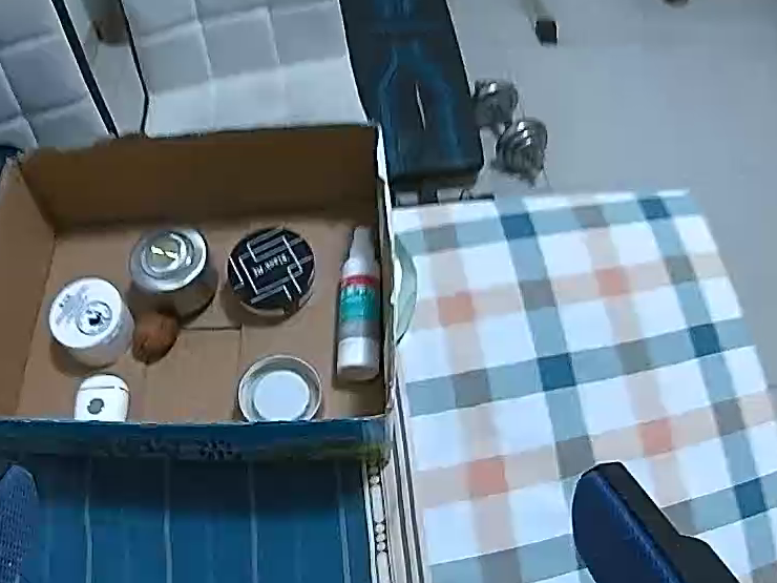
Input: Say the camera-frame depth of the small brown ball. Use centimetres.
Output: about 51.1 cm
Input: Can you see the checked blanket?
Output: yes
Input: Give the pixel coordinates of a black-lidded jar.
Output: (272, 269)
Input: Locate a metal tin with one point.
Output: (174, 262)
